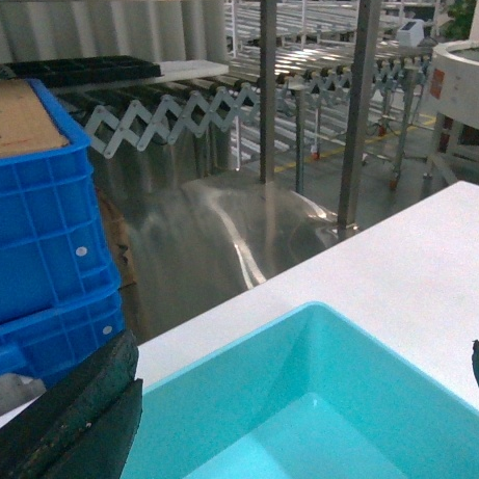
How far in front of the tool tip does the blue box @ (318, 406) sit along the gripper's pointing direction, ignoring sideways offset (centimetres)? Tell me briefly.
17.4 cm forward.
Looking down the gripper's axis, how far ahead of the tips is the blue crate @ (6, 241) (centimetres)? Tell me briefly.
About 25.3 cm, forward only.
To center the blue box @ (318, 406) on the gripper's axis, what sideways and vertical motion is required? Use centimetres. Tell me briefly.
Move 3.1 cm to the right and 25.1 cm down.
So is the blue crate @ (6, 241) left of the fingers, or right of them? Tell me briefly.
That's left.
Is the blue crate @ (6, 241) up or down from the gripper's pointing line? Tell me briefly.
Move the gripper down.
